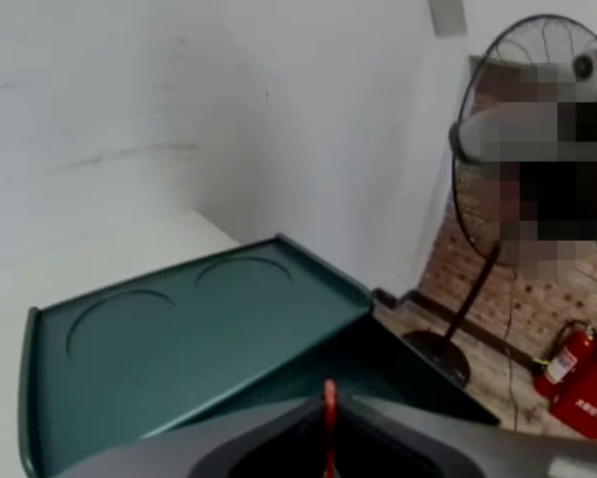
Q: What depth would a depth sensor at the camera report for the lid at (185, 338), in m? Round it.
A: Roughly 0.15 m from the viewpoint.
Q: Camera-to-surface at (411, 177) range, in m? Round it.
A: Depth: 1.17 m.
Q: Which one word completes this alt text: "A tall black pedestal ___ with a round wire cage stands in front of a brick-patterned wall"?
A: Fan
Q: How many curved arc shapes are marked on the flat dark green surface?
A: There are two curved arcs on the green surface.
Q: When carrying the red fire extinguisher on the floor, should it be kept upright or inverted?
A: Upright
